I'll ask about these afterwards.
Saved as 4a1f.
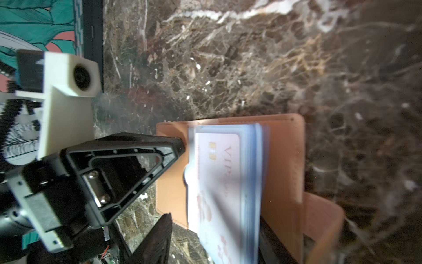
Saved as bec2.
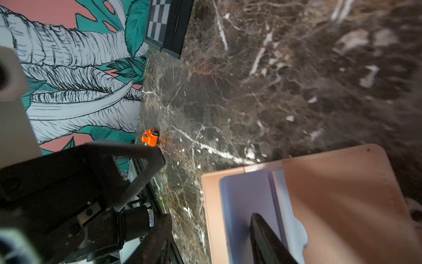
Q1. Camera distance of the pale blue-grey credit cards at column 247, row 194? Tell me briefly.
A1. 101 millimetres or so.

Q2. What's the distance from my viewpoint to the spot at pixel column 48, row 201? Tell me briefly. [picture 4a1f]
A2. About 101 millimetres.

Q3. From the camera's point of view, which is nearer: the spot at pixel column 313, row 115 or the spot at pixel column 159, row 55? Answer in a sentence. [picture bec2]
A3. Pretty sure it's the spot at pixel column 313, row 115.

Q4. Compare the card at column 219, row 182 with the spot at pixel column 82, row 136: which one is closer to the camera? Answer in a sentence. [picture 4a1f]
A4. The card at column 219, row 182 is the nearer one.

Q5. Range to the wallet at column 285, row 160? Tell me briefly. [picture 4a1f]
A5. Close to 85 millimetres.

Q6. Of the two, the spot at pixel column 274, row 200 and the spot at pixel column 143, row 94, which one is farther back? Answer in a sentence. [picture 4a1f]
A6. The spot at pixel column 143, row 94, it's more distant.

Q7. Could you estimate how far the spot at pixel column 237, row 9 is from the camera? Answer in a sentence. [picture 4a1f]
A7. It's 107 millimetres away.

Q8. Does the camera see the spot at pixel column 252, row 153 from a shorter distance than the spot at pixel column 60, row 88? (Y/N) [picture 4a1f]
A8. Y

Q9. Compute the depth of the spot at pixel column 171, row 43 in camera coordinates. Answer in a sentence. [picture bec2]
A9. The depth is 267 millimetres.

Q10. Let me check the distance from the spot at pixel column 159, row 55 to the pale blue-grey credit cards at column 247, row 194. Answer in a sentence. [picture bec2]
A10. I'd say 393 millimetres.

